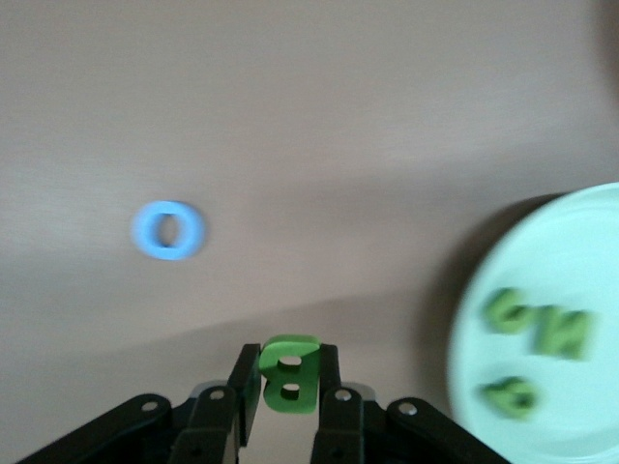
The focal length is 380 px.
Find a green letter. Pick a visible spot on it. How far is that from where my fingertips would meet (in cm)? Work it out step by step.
Where the fingertips would meet: at (289, 377), depth: about 16.4 cm
Green letter: at (291, 391), depth: about 15.3 cm
Ahead = object depth - fingertip depth = 15.3 - 16.4 = -1.1 cm
Right of the fingertips: about 0.2 cm
Down from the fingertips: about 0.1 cm
Total distance = sqrt(ahead^2 + right^2 + down^2) = sqrt((-1.1)^2 + 0.2^2 + 0.1^2) = 1.1 cm
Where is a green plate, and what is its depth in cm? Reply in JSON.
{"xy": [534, 367], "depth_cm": 23.1}
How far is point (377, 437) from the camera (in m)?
0.107
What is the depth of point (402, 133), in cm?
21.7
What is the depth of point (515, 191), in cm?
22.6
